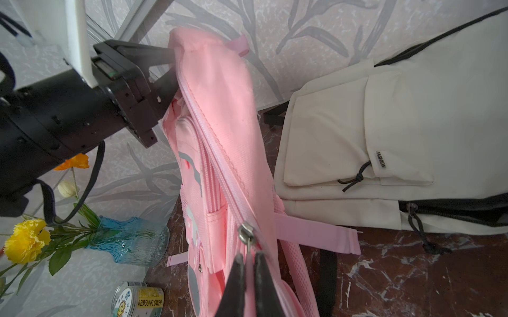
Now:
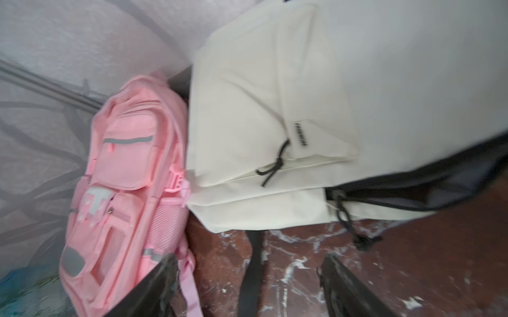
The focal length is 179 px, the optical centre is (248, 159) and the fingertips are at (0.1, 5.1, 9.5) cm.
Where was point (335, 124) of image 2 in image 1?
[413, 157]
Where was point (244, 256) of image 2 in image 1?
[314, 249]
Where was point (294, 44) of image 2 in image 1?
[380, 96]
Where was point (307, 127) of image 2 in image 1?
[387, 155]
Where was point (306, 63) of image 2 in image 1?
[389, 111]
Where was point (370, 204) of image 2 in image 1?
[443, 216]
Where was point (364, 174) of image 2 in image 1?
[437, 196]
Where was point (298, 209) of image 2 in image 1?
[374, 213]
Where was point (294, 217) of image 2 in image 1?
[370, 219]
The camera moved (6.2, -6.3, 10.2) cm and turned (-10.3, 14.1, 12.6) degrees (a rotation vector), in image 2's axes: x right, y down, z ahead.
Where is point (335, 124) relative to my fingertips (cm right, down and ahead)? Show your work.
In image 1: (413, 157)
Lens distortion: small, but non-square pixels can throw off triangulation
Depth ~ 20.4 cm
Right of the camera ~ 10.0 cm
Down from the camera ~ -3.7 cm
From the fingertips = (right, down, depth) - fingertips = (10.0, -3.7, 20.4) - (0.1, 5.1, 9.5) = (9.9, -8.8, 10.9) cm
Between the fingers? no
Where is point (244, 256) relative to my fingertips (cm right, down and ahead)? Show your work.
In image 1: (314, 249)
Lens distortion: small
Without the rotation = (314, 249) rotated by (10.3, -14.1, -12.6) degrees = (277, 198)
Disparity in y = 198 - 256 = -58 px
Pixels from centre = 198 - 159 = 39 px
Depth = (focal length * move down - pixels from centre * move ahead) / disparity = (179 * (-6.3) - 39 * 10.2) / (-58) = (-1127.7 - 397.8) / (-58) = -1525.5 / (-58) = 26.3 cm
Right of the camera ~ -0.5 cm
Down from the camera ~ 13.3 cm
From the fingertips = (right, down, depth) - fingertips = (-0.5, 13.3, 26.3) - (0.1, 5.1, 9.5) = (-0.6, 8.2, 16.8) cm
Between the fingers? no
